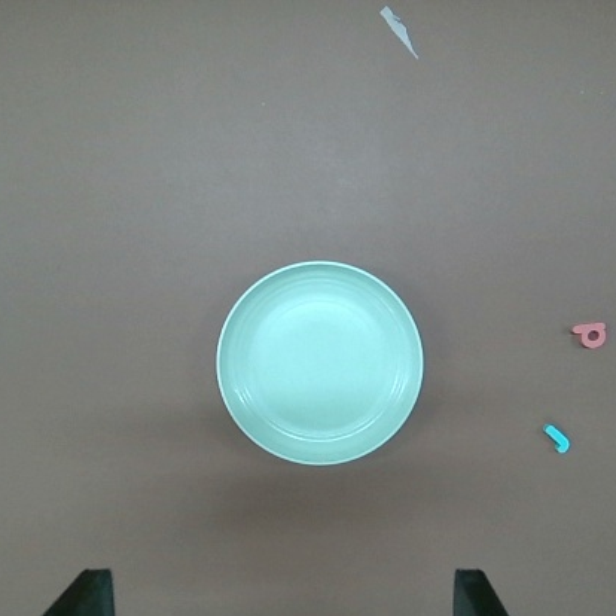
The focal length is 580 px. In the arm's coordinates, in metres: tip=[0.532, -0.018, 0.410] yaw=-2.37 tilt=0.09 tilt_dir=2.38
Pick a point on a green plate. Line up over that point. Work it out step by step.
Green plate: at (319, 345)
Going straight down, the gripper lands at: (309, 351)
Offset right in the image ≈ 0.009 m
Offset up in the image ≈ 0.005 m
Image right, in the arm's axes = (cos(yaw), sin(yaw)) = (cos(-2.37), sin(-2.37)) = (-0.717, -0.697)
Image up, in the arm's axes = (-sin(yaw), cos(yaw)) = (0.697, -0.717)
Move = offset right × image right + offset up × image up = 0.009 × (-0.717, -0.697) + 0.005 × (0.697, -0.717) = (-0.003, -0.010) m
Goal = tip + move = (0.532, -0.018) + (-0.003, -0.010) = (0.529, -0.028) m
Distance to move = √((-0.003)² + (-0.010)²) = 0.010 m
Already lined up (within 0.02 m)? 0.010 < 0.02, so yes
